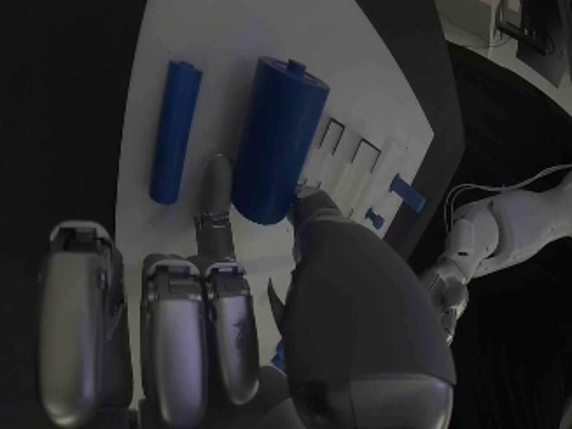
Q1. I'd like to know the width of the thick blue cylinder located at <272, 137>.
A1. roughly 3.3 cm

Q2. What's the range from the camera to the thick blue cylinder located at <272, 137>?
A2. Depth: 10.3 cm.

